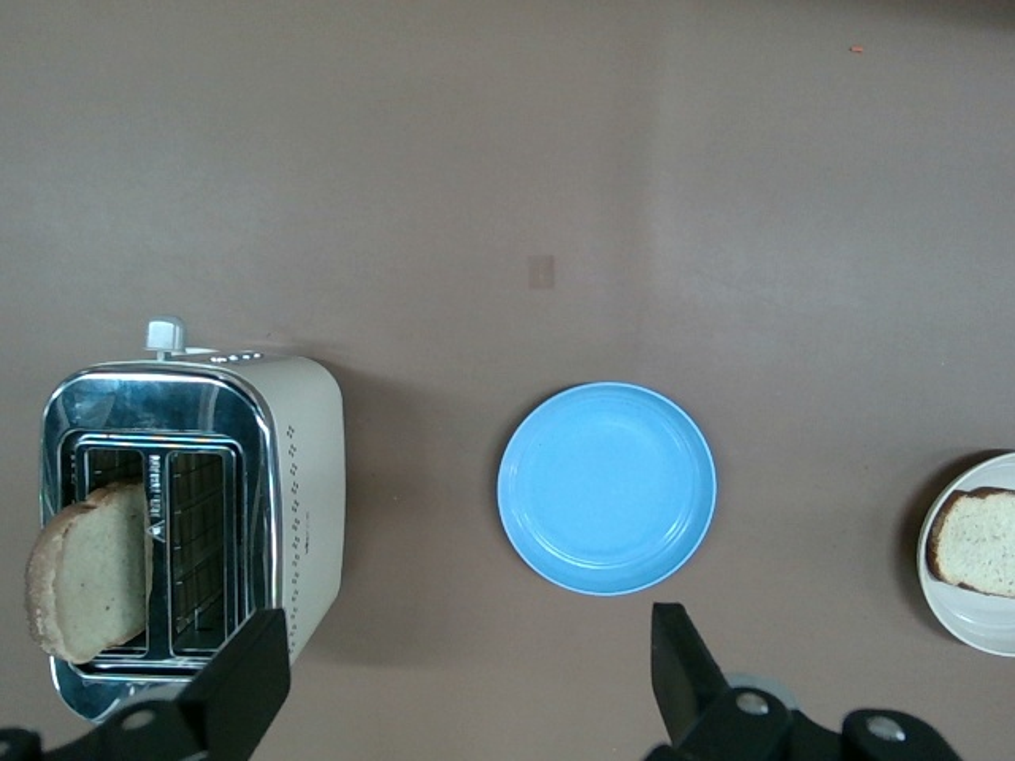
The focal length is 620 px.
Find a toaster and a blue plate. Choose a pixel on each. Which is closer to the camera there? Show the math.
Toaster: pixel (294, 476), depth ≈ 42.8 cm
Blue plate: pixel (606, 485), depth ≈ 57.4 cm
Comparison: 42.8 < 57.4
Closer: toaster
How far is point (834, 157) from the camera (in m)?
0.552
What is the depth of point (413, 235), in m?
0.556
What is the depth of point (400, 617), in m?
0.593
